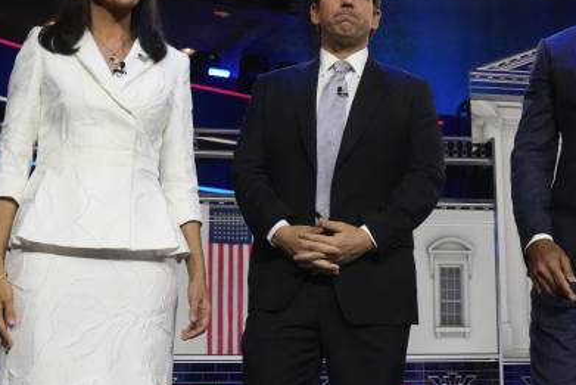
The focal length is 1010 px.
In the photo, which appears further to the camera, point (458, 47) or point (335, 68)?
point (458, 47)

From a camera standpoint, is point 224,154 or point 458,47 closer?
point 224,154

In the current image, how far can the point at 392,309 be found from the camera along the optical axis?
257 cm

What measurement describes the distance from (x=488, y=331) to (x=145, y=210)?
5.11 meters

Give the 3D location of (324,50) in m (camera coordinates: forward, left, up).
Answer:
(2.85, -0.10, 0.40)

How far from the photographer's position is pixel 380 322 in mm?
2544

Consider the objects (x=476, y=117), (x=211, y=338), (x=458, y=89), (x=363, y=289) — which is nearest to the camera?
(x=363, y=289)

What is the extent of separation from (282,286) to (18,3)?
1165 cm

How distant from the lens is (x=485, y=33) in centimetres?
1500

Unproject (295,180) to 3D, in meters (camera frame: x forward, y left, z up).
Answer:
(2.72, -0.02, 0.03)

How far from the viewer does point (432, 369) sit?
7.12 m

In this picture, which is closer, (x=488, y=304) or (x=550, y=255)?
(x=550, y=255)

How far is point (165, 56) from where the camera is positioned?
2578 mm

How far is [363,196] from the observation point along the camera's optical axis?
2.65 metres

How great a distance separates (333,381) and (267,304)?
0.84 feet

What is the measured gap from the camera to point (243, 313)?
262 inches

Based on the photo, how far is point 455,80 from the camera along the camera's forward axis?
14.9 m

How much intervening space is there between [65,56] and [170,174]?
1.31ft

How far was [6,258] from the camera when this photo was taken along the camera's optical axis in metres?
2.36

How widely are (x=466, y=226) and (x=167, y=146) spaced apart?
4890mm

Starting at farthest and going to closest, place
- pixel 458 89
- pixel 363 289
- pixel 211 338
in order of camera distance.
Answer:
pixel 458 89 > pixel 211 338 > pixel 363 289

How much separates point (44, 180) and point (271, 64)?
1292 centimetres

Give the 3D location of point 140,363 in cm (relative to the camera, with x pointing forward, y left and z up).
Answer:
(235, 34, -40)
